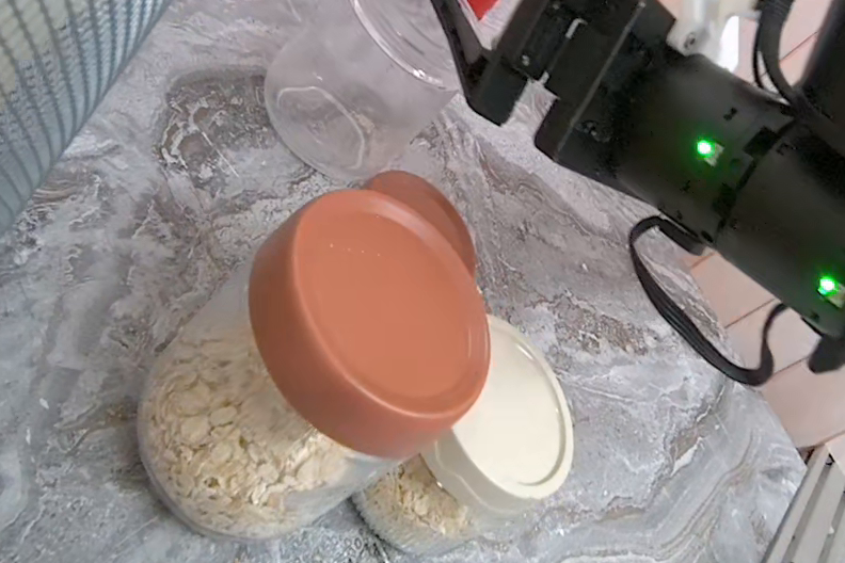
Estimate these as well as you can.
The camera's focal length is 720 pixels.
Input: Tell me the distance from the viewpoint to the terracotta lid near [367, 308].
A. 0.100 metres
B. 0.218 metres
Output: B.
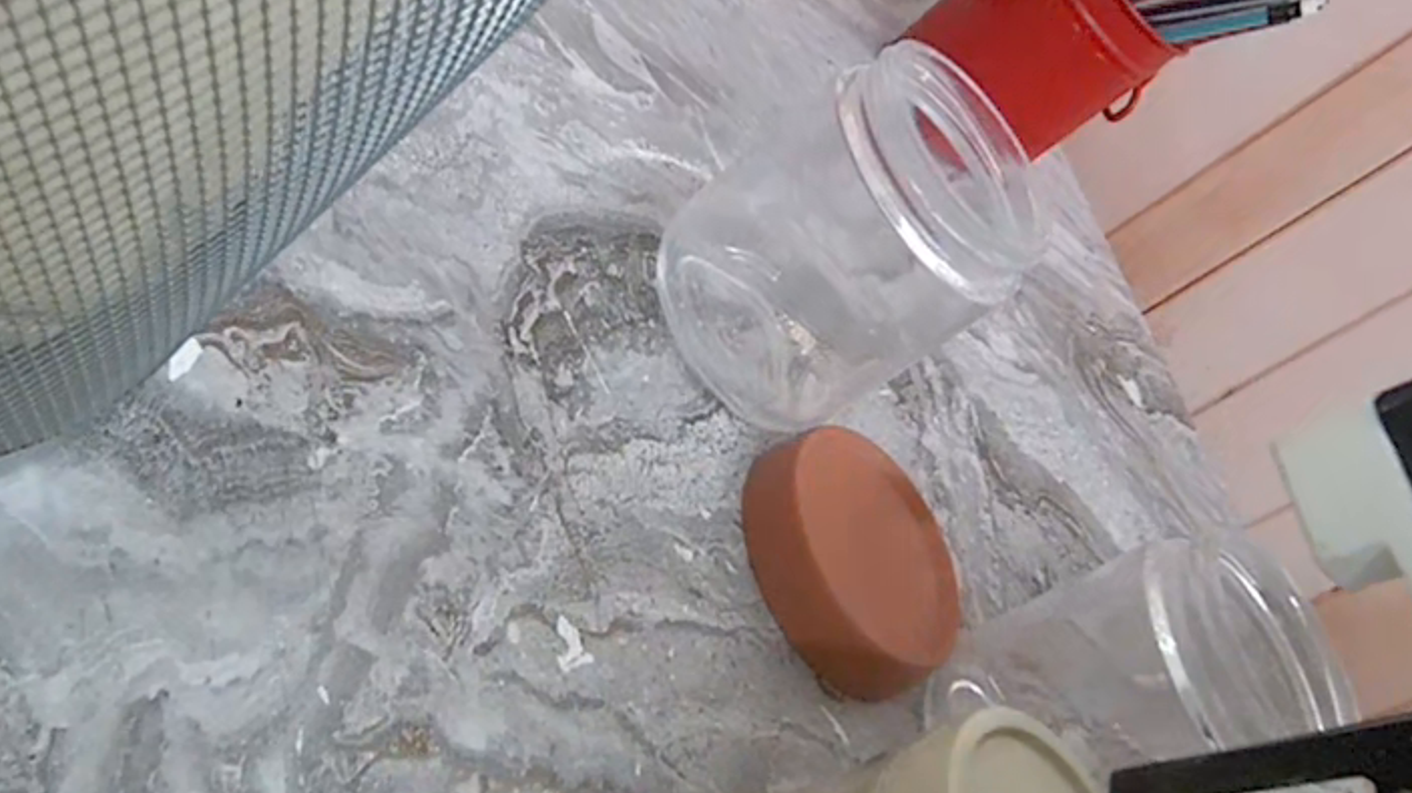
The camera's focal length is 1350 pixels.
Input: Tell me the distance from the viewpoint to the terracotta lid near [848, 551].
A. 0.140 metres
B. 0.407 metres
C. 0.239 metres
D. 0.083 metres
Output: B.
